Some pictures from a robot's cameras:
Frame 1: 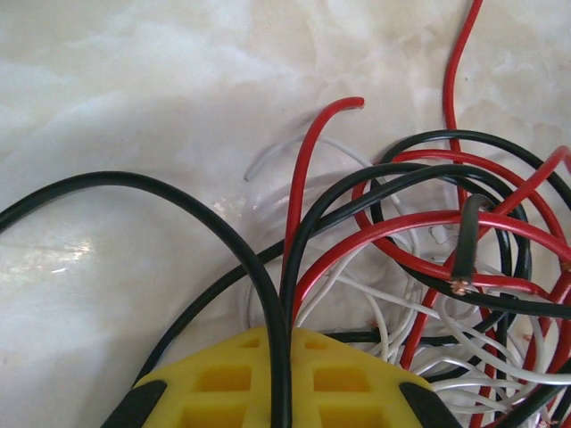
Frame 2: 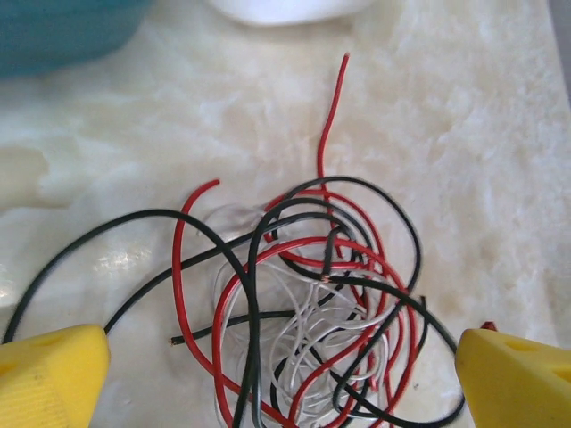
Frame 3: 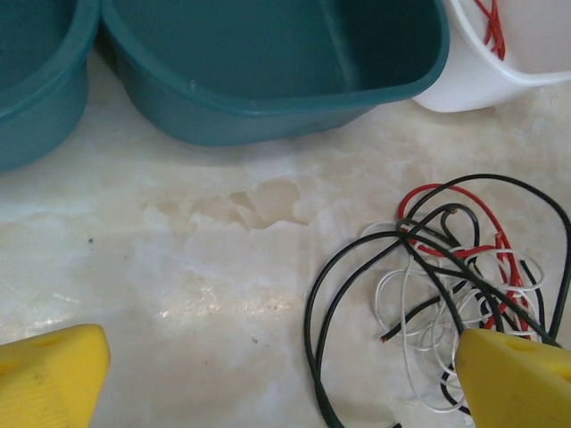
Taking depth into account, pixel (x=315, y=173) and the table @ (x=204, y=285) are 89 mm apart.
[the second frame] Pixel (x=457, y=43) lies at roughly 311 mm from the camera.
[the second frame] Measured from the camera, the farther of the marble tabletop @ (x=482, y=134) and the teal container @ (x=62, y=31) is the marble tabletop.
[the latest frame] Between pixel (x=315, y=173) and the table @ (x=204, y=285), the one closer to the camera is the table @ (x=204, y=285).
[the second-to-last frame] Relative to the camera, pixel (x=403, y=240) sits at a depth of 241 mm.
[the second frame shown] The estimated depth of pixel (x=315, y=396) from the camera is 183 mm.
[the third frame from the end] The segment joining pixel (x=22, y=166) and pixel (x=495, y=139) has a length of 148 mm.
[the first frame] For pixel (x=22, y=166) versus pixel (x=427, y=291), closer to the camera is pixel (x=22, y=166).
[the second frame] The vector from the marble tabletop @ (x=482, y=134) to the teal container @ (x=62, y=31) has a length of 328 mm.
